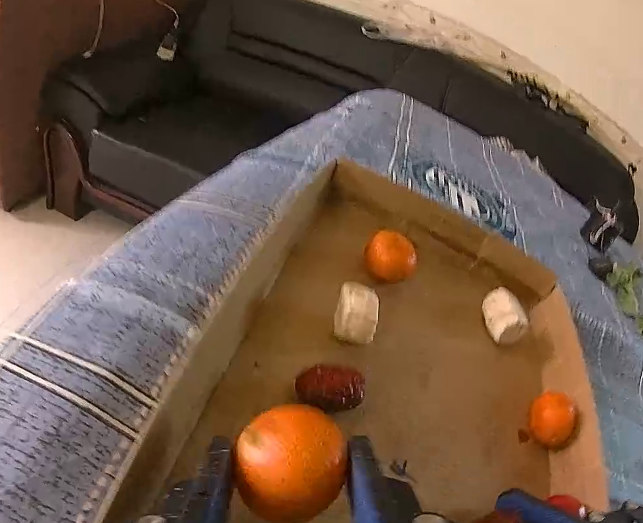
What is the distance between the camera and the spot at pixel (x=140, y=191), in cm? 107.0
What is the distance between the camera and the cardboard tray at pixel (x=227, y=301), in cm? 15.5
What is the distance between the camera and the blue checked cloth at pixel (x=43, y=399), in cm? 12.0
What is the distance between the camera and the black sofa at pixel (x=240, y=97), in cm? 135.5
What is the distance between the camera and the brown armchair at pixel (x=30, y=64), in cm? 90.6
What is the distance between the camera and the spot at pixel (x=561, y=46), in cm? 120.2
